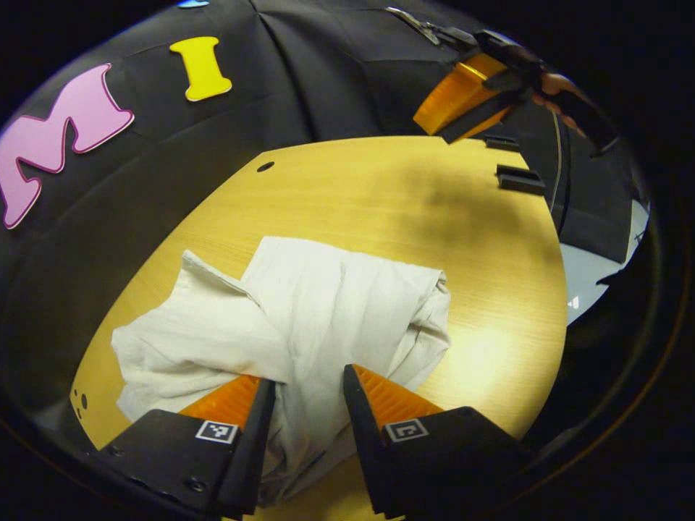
Distance, the spot at pixel [373, 340] to the spot at pixel [245, 417] in centimeters? Format: JSON
Answer:
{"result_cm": 10.1}
Is the spot at pixel [496, 315] more distant from the camera than 39cm? Format: JSON
Answer:
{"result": false}
Identify whichever of the spot at pixel [245, 417] and the spot at pixel [333, 142] lies farther from the camera. Format: JSON
Answer:
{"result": "spot at pixel [333, 142]"}
Is the spot at pixel [177, 120] or the spot at pixel [461, 347] the nearer one? Format: JSON
Answer:
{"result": "spot at pixel [461, 347]"}
How far away from the viewer does the spot at pixel [373, 340] sit in centimeters? Format: JSON
Answer:
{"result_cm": 15.0}
How far away from the viewer does the spot at pixel [348, 274] sit in centimeters? Format: JSON
Answer:
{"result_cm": 19.4}
If you stretched a string from the spot at pixel [461, 347] straight to the spot at pixel [496, 315], how long would it be in centimeters? Format: JSON
Answer:
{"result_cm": 4.6}
